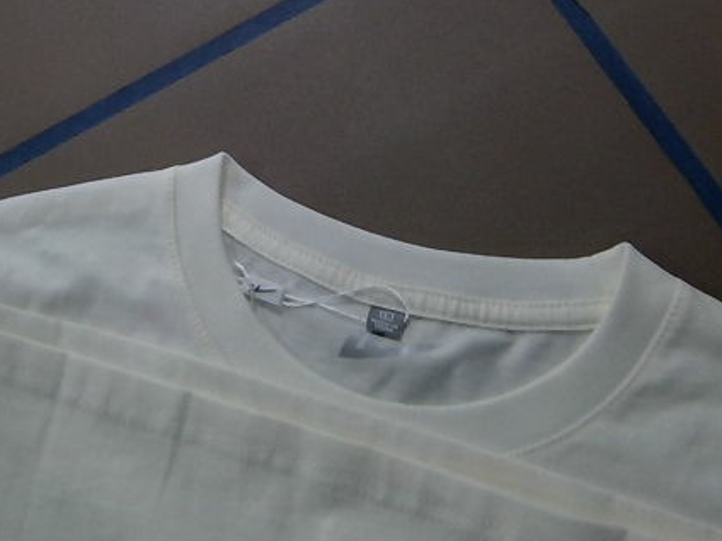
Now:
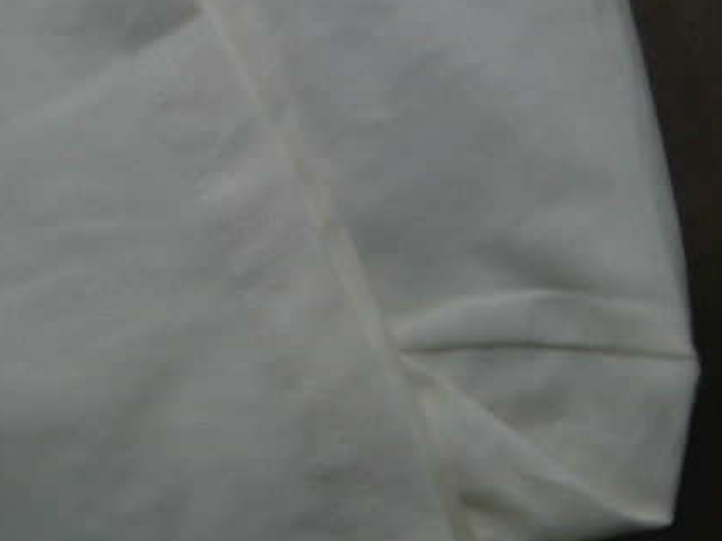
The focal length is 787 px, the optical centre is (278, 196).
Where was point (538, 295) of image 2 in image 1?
out of view
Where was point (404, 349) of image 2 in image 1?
out of view
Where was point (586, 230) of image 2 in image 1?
out of view
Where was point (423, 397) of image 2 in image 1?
out of view
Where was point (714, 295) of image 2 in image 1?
out of view
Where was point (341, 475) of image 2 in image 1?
out of view
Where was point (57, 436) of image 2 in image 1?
out of view
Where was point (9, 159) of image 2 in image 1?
out of view
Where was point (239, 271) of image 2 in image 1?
out of view
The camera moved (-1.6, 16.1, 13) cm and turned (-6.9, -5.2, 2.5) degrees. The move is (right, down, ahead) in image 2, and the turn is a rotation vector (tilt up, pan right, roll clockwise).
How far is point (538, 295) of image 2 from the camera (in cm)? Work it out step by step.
In image 1: out of view, so can't triangulate
Depth by eye ≈ 15.9 cm
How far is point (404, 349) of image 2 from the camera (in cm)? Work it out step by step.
In image 1: out of view, so can't triangulate
Depth by eye ≈ 16.2 cm
